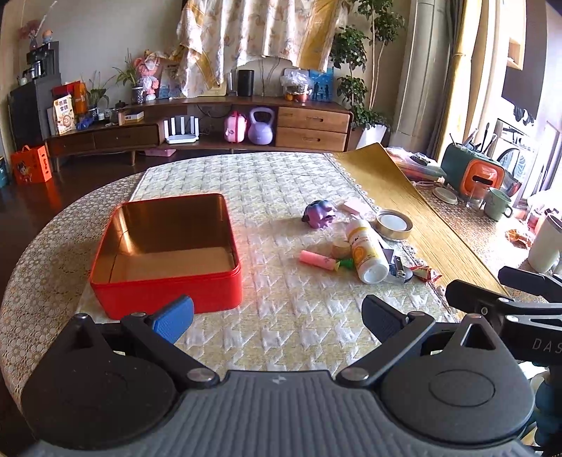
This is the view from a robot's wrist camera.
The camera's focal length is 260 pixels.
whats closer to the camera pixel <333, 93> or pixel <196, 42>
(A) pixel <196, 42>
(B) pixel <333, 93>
(A)
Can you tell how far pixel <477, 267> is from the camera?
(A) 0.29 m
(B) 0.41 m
(B)
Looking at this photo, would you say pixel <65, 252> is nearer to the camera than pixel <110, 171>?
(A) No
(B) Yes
(B)
